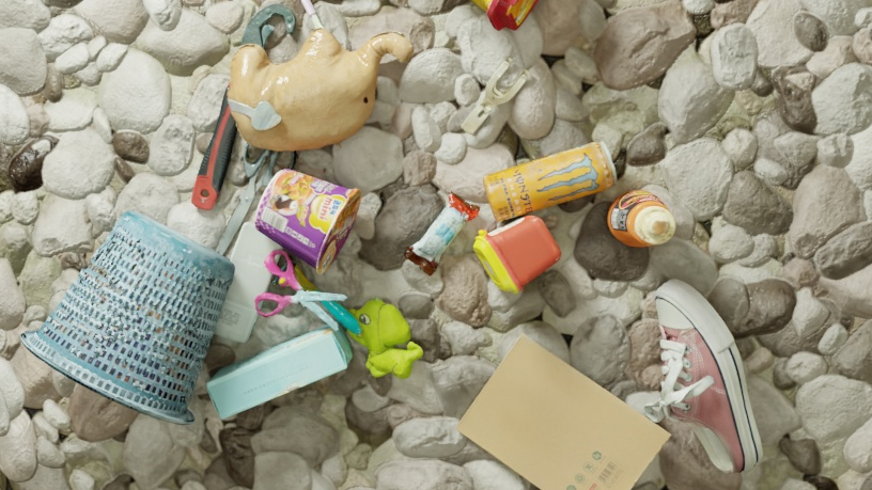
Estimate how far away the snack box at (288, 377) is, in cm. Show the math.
Edge pixels: (210, 399), (348, 342)
Actual size ≈ 18.3 cm
Size in the image = √((348 − 210)² + (399 − 342)²) = 149 px
Focal length ≈ 980 px
Depth = focal length × actual size ÷ size in the image = 980 × 18.3 ÷ 149 = 120.4 cm
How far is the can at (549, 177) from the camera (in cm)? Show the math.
Edge pixels: (487, 200), (613, 162)
Actual size ≈ 15.4 cm
Size in the image = √((613 − 487)² + (200 − 162)²) = 132 px
Depth = focal length × actual size ÷ size in the image = 980 × 15.4 ÷ 132 = 114.3 cm
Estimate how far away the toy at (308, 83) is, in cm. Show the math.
Edge pixels: (227, 98), (412, 57)
Actual size ≈ 22.5 cm
Size in the image = √((412 − 227)² + (98 − 57)²) = 189 px
Depth = focal length × actual size ÷ size in the image = 980 × 22.5 ÷ 189 = 116.7 cm
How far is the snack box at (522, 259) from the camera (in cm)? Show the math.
Edge pixels: (485, 270), (550, 231)
Actual size ≈ 8.9 cm
Size in the image = √((550 − 485)² + (270 − 231)²) = 76 px
Depth = focal length × actual size ÷ size in the image = 980 × 8.9 ÷ 76 = 114.8 cm
